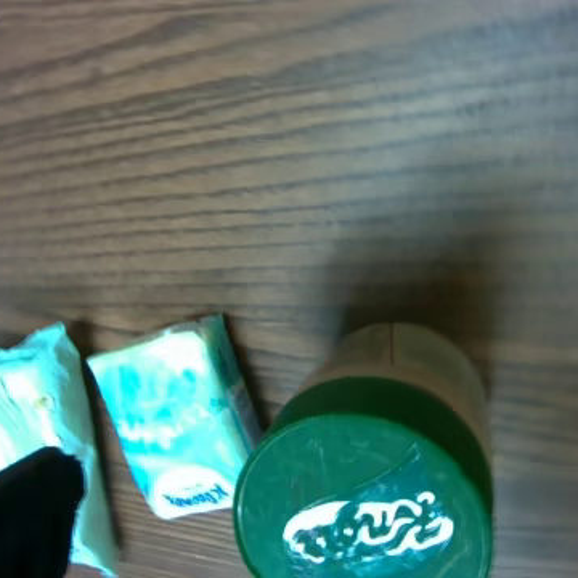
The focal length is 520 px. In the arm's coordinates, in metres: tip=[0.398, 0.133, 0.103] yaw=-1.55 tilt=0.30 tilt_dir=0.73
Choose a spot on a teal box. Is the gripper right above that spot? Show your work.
Teal box: pixel (169, 379)
Where the gripper would land: (371, 405)
Error right in the image ≈ -0.085 m
Error up in the image ≈ -0.021 m (measured in the arm's xy plane; from this camera angle, the point appears above the landing spot)
Image right, in the arm's axes = (cos(yaw), sin(yaw)) = (cos(-1.55), sin(-1.55)) = (0.021, -1.000)
Image up, in the arm's axes = (-sin(yaw), cos(yaw)) = (1.000, 0.021)
Move = error right × image right + error up × image up = -0.085 × (0.021, -1.000) + (-0.021) × (1.000, 0.021) = (-0.023, 0.085) m
New position = tip + move = (0.398, 0.133) + (-0.023, 0.085) = (0.375, 0.218) m
Length of the move = √((-0.023)² + 0.085²) = 0.088 m
Lined up (within 0.02 m)? 0.088 ≥ 0.02, so no
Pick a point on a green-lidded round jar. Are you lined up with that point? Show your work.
Green-lidded round jar: pixel (362, 503)
Where the gripper would land: (371, 405)
Error right in the image ≈ -0.001 m
Error up in the image ≈ -0.022 m
Image right, in the arm's axes = (cos(yaw), sin(yaw)) = (cos(-1.55), sin(-1.55)) = (0.021, -1.000)
Image up, in the arm's axes = (-sin(yaw), cos(yaw)) = (1.000, 0.021)
Move = error right × image right + error up × image up = -0.001 × (0.021, -1.000) + (-0.022) × (1.000, 0.021) = (-0.022, 0.001) m
New position = tip + move = (0.398, 0.133) + (-0.022, 0.001) = (0.376, 0.134) m
Length of the move = √((-0.022)² + 0.001²) = 0.022 m
Lined up (within 0.02 m)? 0.022 ≥ 0.02, so no
